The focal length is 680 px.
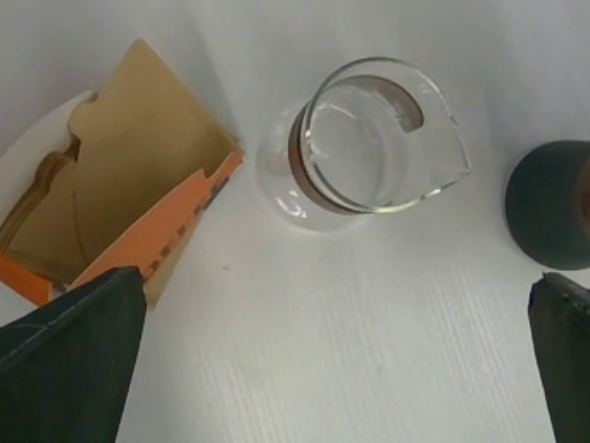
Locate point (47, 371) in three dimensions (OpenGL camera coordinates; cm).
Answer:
(-3.8, -2.3, -10.5)

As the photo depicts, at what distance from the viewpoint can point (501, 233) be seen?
45.7 cm

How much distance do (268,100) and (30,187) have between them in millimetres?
164

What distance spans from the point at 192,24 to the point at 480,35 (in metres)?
0.197

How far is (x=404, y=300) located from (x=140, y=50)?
23.0 cm

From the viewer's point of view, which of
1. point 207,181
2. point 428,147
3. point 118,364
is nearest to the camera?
point 118,364

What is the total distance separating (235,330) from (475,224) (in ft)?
0.574

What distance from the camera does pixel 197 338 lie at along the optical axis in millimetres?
421

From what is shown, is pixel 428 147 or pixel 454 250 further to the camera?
pixel 454 250

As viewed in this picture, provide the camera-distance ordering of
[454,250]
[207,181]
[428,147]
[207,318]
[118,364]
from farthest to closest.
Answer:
[454,250]
[207,318]
[207,181]
[428,147]
[118,364]

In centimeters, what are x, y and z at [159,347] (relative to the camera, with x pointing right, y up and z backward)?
(-8.2, -7.7, -41.7)

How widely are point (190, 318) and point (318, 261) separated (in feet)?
0.287

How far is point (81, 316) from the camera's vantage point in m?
0.119

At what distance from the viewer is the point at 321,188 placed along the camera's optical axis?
32.5cm

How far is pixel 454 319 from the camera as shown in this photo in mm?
450

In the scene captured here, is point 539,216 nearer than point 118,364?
No

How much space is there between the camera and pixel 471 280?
452 millimetres

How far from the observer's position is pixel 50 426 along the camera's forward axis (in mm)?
107

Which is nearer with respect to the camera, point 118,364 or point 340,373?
point 118,364

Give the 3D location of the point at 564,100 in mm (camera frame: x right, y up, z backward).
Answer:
(193, 86, -469)

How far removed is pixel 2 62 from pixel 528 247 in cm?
35.3

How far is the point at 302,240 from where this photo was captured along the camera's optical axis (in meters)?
0.434

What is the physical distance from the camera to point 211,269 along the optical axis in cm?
42.4
